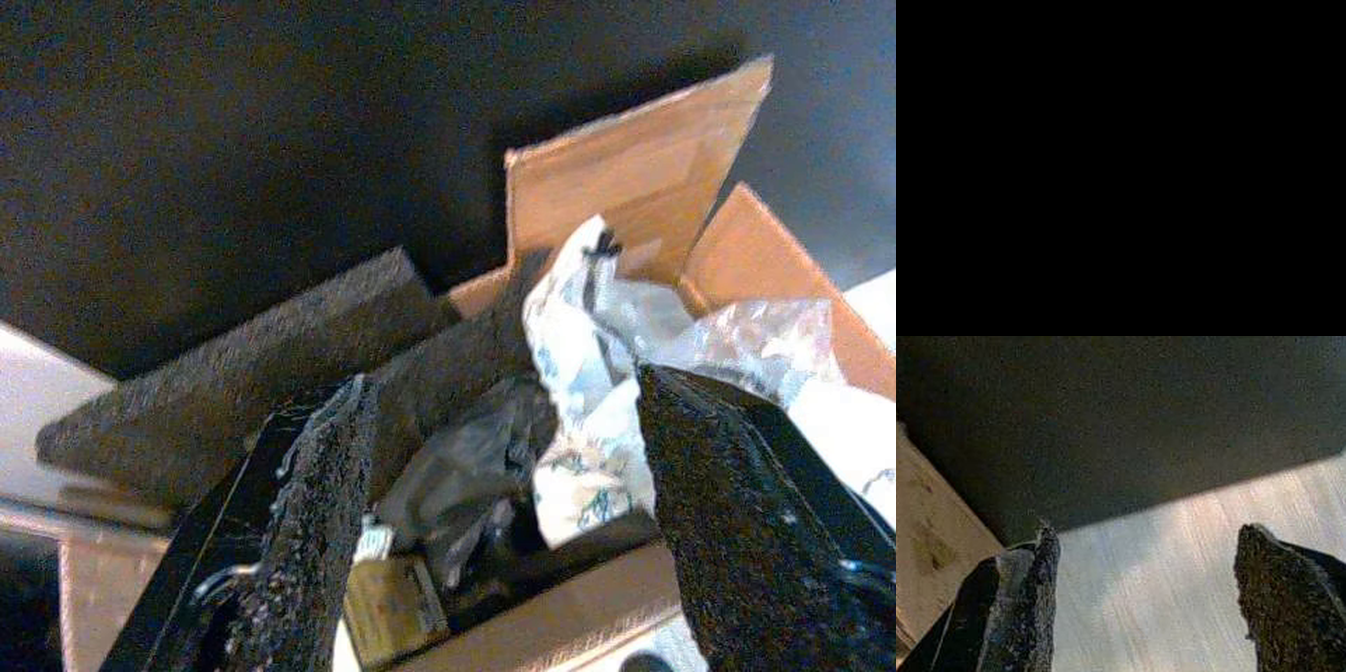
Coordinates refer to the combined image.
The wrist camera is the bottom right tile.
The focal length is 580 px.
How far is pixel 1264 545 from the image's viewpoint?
9.9cm

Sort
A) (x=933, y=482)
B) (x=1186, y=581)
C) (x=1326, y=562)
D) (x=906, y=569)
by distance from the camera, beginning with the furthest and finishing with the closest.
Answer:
1. (x=1186, y=581)
2. (x=933, y=482)
3. (x=906, y=569)
4. (x=1326, y=562)

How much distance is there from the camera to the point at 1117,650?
678 millimetres

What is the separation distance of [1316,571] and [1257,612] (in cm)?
2.0

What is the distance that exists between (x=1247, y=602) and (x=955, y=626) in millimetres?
57

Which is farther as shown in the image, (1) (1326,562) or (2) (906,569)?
(2) (906,569)

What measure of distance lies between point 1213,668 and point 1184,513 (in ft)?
0.629

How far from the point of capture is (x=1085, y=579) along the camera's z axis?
70.8 cm

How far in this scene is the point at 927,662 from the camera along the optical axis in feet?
0.230

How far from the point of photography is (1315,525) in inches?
28.47

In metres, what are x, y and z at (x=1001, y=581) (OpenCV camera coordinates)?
(-0.017, 0.011, 0.082)

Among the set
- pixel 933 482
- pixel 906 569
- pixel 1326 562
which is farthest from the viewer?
pixel 933 482

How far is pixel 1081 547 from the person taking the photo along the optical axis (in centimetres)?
72.0

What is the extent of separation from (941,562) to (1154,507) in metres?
0.372

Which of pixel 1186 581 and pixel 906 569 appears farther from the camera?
pixel 1186 581

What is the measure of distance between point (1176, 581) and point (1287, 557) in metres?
0.620

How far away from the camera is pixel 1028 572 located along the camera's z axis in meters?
0.084

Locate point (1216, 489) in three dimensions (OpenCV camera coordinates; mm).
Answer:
(120, -19, 742)

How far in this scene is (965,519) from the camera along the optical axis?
52.5 centimetres

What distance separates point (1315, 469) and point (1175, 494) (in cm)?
18.4

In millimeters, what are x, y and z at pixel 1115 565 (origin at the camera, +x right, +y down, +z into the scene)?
(-8, 77, 713)

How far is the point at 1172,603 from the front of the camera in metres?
0.694
